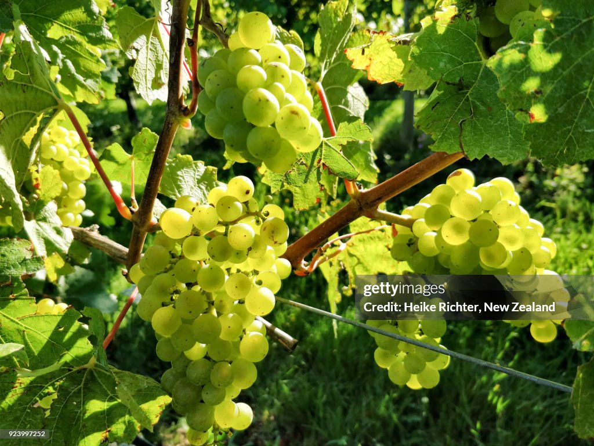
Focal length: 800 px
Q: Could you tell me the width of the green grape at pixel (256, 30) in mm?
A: approximately 15 mm
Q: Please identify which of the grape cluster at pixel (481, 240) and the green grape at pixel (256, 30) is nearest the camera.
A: the green grape
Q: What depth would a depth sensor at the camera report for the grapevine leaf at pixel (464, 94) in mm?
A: approximately 321 mm
